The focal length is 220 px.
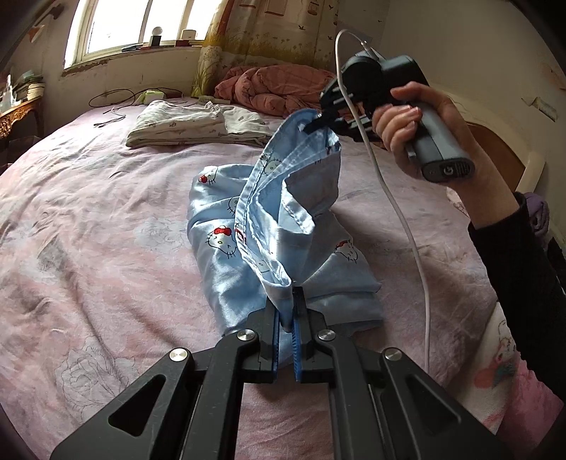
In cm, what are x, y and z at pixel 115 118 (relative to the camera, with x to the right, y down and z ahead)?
(-64.7, -46.0, 56.4)

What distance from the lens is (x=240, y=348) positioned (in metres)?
0.069

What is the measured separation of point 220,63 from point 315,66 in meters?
0.628

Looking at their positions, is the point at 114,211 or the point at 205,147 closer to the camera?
the point at 114,211

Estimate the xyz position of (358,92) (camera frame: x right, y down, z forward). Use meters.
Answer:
(0.081, -0.153, 0.184)

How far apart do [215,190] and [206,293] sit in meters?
0.132

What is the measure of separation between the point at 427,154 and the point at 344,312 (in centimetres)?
13.5

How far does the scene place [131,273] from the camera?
157 millimetres

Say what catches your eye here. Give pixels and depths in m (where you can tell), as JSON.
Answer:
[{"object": "bedsheet", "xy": [88, 230]}, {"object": "pink bed", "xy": [106, 212], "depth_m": 0.205}, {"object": "blue pants", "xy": [283, 248], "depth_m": 0.126}]

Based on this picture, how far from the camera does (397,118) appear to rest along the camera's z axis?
0.151 meters

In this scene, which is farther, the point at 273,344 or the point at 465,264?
the point at 465,264

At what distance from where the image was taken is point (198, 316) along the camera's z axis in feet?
0.486

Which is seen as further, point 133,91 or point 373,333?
point 133,91

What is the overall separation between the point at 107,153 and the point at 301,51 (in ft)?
4.326

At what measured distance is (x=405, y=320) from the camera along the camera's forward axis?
0.180m

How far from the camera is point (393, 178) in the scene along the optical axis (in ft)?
1.817

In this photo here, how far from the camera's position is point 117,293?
13.6 centimetres

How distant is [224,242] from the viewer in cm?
17.6
